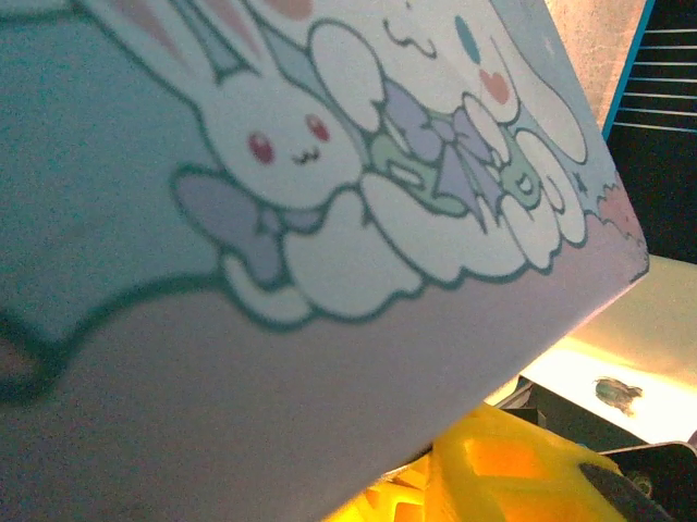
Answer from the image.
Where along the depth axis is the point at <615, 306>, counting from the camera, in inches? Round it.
14 in
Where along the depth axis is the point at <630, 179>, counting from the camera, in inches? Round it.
21 in
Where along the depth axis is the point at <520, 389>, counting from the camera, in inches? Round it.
23 in
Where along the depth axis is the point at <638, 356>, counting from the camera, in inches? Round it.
13 in
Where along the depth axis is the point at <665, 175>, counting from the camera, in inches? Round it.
20 in
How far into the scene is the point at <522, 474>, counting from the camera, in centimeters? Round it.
6 cm
